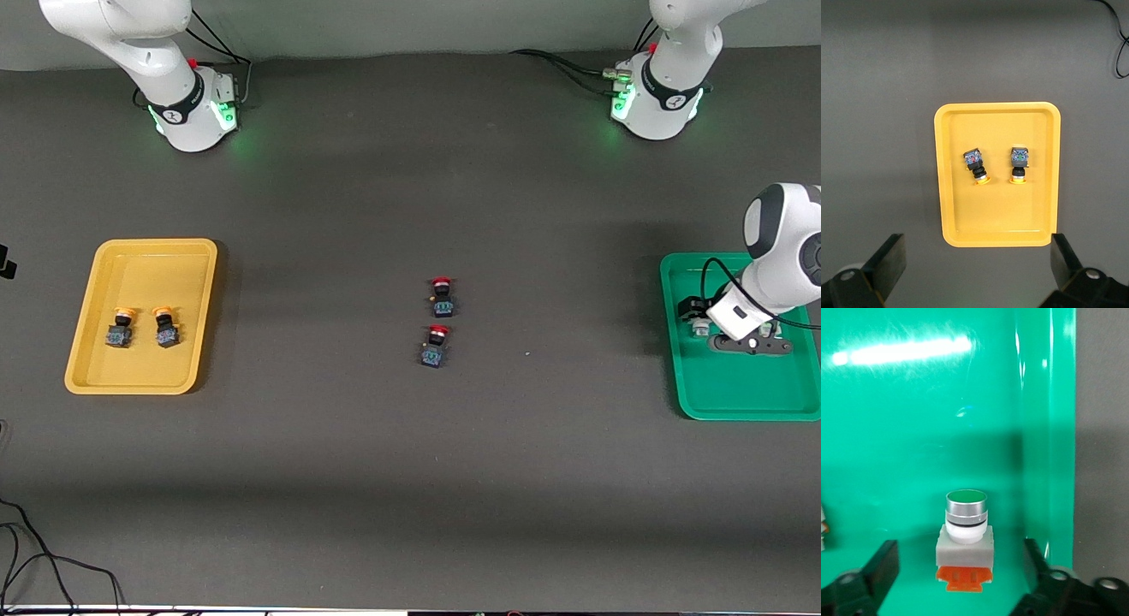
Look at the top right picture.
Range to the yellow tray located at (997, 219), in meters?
0.593
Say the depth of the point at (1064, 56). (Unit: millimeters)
502
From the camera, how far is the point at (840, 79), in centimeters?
55.5
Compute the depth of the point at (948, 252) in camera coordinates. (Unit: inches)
24.6
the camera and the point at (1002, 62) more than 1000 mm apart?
No.
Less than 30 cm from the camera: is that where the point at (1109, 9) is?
No.
